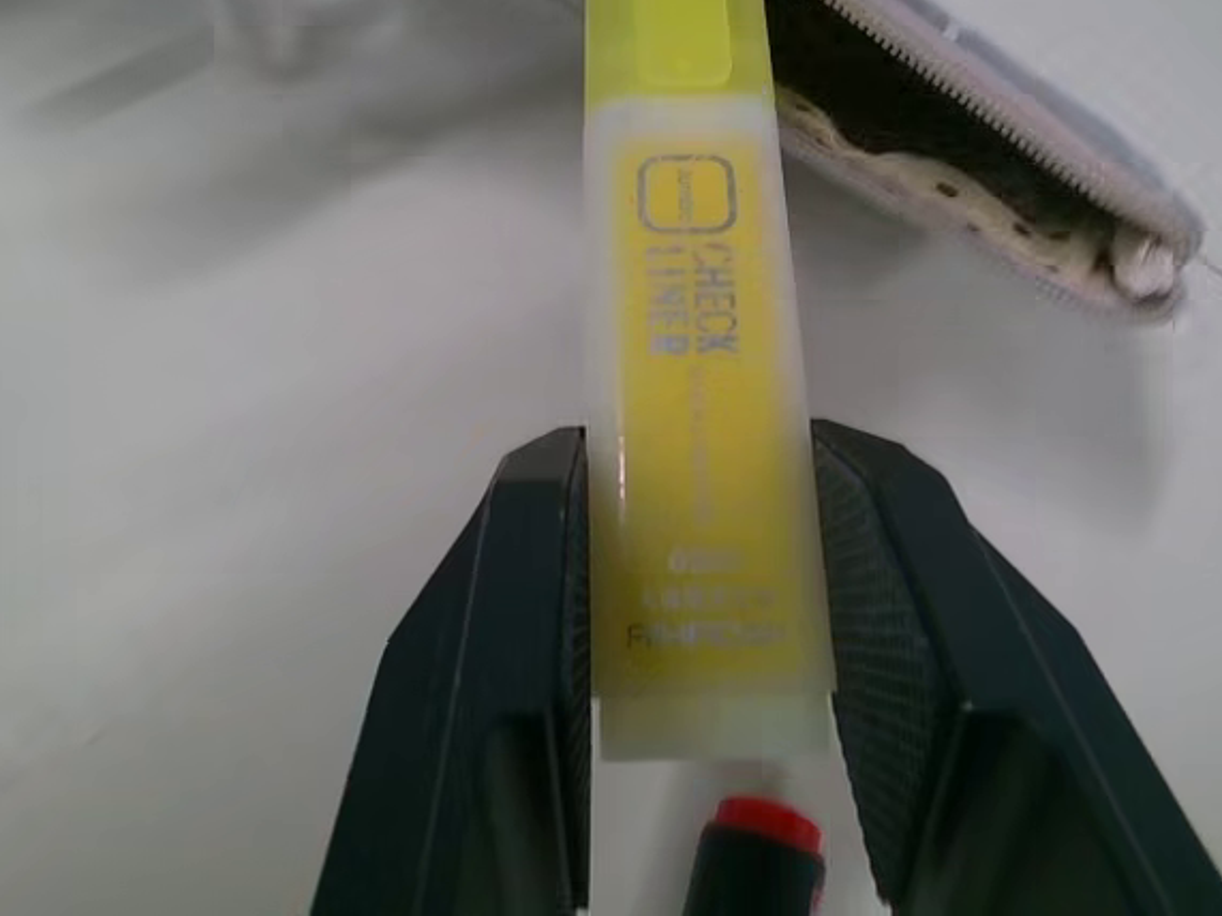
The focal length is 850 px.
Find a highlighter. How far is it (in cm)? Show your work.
Pixel: (690, 337)
Edges: (590, 336), (798, 330)
Apparent size = √((798 − 590)² + (336 − 330)²) = 208 px
Actual size ≈ 2.3 cm
Distance from the camera = focal length × actual size ÷ apparent size = 850 × 2.3 ÷ 208 = 9.4 cm
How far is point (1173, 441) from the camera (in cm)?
18.3
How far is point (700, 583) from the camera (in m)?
0.083
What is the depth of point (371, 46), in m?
0.222
